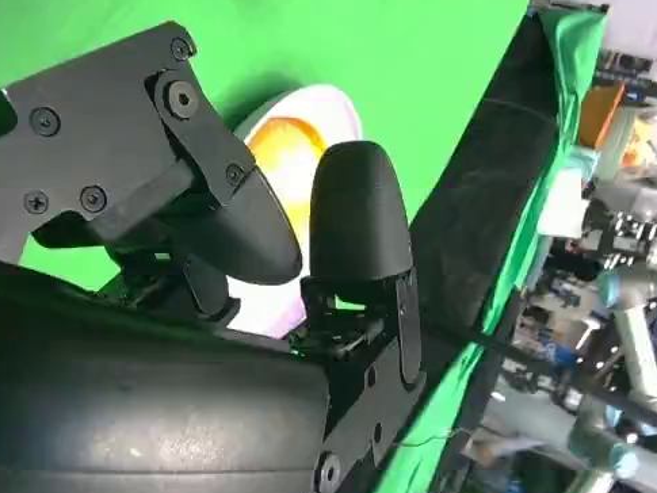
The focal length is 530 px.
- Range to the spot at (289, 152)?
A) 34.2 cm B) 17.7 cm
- A) 34.2 cm
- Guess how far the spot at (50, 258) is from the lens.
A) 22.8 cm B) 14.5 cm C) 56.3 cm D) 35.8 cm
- A) 22.8 cm
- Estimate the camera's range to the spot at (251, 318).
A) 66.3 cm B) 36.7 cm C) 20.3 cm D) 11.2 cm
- B) 36.7 cm
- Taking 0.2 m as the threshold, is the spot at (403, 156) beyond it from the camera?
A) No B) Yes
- B) Yes
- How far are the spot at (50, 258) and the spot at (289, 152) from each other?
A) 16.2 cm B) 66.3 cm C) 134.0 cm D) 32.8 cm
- A) 16.2 cm
